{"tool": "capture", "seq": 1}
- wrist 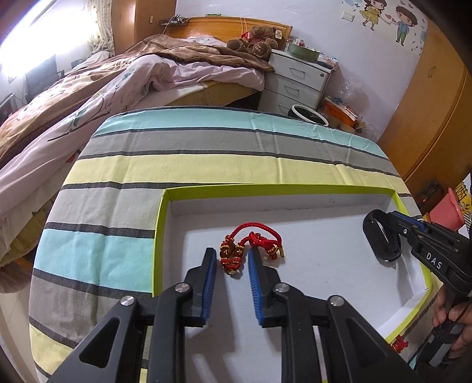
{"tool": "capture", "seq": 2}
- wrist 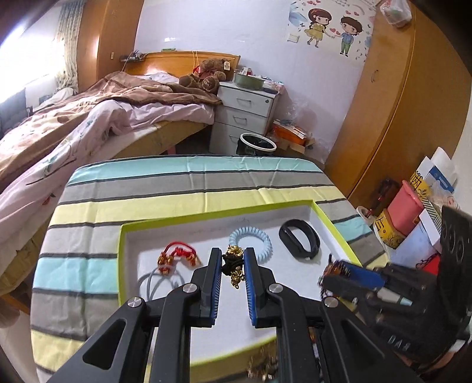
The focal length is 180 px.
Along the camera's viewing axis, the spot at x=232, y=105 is 1.10 m out.
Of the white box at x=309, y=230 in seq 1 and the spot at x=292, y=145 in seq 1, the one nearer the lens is the white box at x=309, y=230 in seq 1.
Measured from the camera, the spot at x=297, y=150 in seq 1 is 0.23 m away.
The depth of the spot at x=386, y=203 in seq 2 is 0.77 m.
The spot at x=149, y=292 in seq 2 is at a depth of 0.16 m.
